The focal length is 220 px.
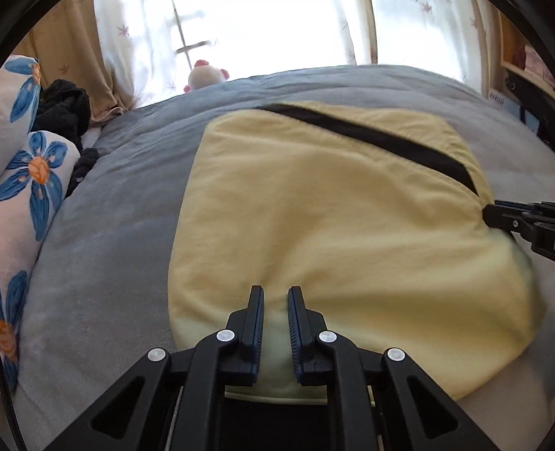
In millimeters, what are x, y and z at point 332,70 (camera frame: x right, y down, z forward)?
(192, -535, 615)

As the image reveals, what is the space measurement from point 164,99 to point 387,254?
100.3 centimetres

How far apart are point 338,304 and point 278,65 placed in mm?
972

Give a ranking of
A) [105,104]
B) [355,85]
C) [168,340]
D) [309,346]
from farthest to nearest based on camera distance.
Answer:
[105,104]
[355,85]
[168,340]
[309,346]

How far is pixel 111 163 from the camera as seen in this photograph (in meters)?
0.365

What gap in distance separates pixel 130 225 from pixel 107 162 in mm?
309

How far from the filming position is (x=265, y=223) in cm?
13.9

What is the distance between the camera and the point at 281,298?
0.371 ft

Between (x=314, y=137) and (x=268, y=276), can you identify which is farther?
(x=314, y=137)

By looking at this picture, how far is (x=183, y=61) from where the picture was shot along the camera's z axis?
0.706 m

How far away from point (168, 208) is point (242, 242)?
0.482 feet

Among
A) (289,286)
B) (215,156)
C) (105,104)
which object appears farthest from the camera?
(105,104)

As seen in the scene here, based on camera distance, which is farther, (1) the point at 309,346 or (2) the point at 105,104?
(2) the point at 105,104

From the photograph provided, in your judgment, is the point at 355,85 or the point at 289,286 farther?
the point at 355,85

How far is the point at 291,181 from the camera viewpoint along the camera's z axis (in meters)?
0.154

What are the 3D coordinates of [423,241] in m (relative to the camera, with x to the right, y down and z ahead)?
(0.098, 0.009, 0.126)

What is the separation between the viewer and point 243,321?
3.45 inches

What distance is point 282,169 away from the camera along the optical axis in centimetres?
16.0

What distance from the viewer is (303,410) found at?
0.298 feet

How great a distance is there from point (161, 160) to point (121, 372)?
0.297 meters

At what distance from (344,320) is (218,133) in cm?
19.7

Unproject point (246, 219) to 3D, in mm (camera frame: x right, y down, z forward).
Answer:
(-19, -4, 140)

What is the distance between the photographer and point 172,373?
58 millimetres
